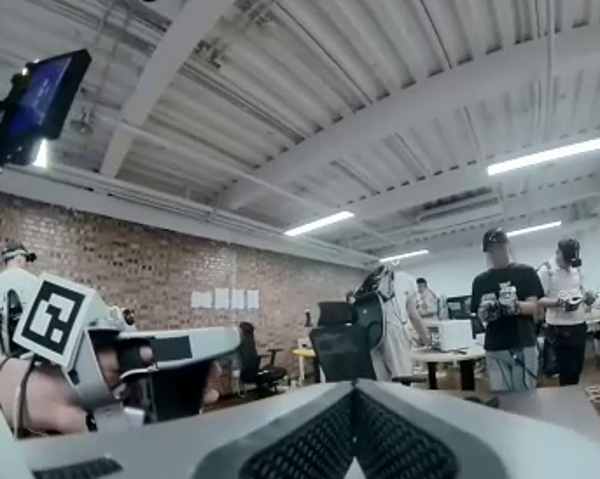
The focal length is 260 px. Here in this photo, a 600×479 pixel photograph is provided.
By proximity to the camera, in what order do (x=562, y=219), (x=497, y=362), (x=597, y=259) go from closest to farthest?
(x=497, y=362) → (x=597, y=259) → (x=562, y=219)

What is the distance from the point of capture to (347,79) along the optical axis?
6.460ft

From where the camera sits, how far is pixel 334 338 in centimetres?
159.5

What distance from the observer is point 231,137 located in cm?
277.0

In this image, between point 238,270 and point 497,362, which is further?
point 238,270

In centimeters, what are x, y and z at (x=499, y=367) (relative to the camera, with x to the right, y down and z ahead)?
(118.9, 79.2, 121.0)

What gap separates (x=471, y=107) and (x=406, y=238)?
305.2 cm

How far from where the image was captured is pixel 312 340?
1.512 meters

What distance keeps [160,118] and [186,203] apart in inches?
44.34

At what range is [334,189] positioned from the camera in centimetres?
384.6

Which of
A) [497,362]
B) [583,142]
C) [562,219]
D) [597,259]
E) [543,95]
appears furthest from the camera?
[562,219]

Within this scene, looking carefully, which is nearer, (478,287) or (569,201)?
(478,287)

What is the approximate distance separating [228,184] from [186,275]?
1.384m

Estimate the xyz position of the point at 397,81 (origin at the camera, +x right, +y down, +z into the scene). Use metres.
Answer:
(0.774, -1.352, 1.941)

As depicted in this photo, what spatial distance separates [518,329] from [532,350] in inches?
6.67

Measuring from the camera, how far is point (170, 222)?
3564 mm

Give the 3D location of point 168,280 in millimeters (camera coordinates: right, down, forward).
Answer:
(-1772, 531, 3453)

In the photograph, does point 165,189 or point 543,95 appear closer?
point 543,95

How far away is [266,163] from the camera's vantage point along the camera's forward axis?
3164 mm

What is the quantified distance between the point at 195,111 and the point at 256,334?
3296mm

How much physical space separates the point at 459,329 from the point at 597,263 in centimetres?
364.9

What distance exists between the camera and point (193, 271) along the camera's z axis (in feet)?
12.253

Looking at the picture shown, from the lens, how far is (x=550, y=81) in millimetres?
1173
